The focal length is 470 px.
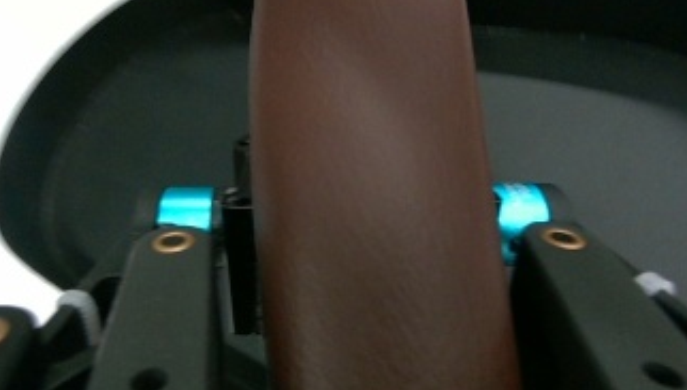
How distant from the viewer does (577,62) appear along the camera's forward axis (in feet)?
0.505

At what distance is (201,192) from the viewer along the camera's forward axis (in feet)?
0.302

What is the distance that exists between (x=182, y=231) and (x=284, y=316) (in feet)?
0.094

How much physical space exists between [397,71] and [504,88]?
0.358ft

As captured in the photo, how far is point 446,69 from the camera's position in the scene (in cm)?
6.6

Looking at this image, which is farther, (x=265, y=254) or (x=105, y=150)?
(x=105, y=150)

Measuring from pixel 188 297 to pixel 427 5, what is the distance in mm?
53

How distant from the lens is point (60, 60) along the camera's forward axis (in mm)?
213

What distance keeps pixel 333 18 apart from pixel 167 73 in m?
0.182

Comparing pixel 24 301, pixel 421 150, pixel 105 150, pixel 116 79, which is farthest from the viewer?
pixel 116 79

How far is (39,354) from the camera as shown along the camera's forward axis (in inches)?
2.24

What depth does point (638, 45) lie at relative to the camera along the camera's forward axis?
5.78 inches

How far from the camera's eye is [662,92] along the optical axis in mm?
142

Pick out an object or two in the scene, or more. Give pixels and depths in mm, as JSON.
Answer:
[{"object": "black oval tray", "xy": [82, 152], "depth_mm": 210}]

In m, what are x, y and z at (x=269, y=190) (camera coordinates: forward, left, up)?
(0.064, 0.010, 0.001)

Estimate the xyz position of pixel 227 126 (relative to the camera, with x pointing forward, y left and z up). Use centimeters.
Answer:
(19.1, 4.9, 2.9)

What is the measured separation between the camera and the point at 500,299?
6.3cm

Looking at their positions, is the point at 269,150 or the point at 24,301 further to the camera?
the point at 24,301
